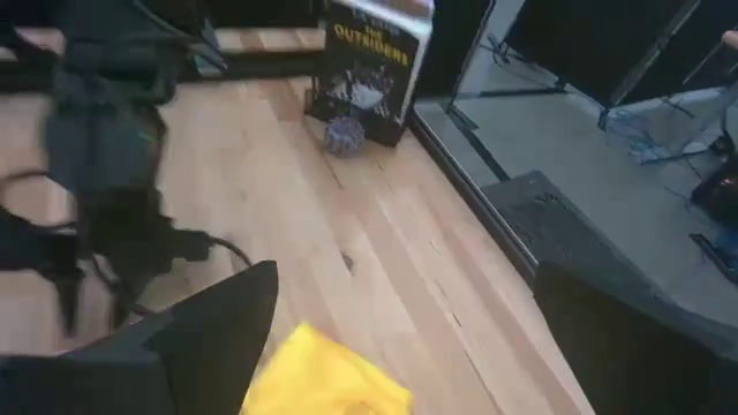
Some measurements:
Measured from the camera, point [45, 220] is 43 cm away.
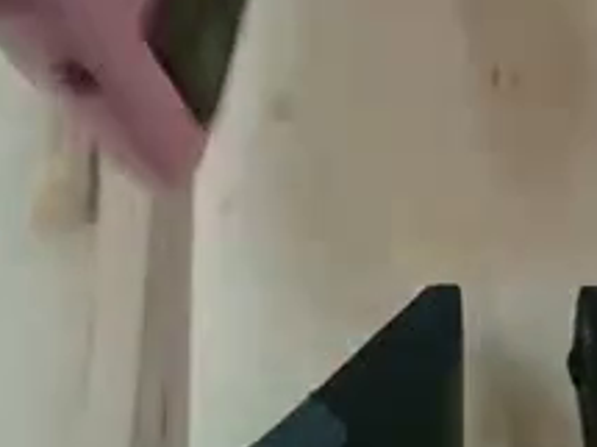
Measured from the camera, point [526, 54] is 14 cm away.
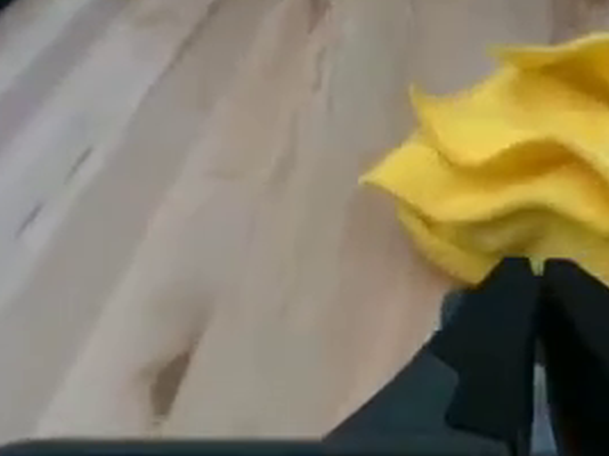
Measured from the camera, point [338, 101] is 40 cm away.
